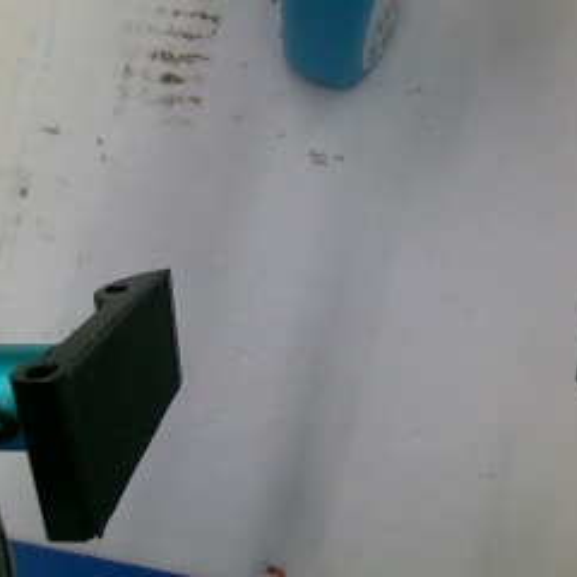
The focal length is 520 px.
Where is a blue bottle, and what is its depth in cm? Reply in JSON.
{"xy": [335, 30], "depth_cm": 20.6}
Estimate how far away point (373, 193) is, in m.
0.248
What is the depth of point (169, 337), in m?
0.098
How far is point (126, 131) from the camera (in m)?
0.246
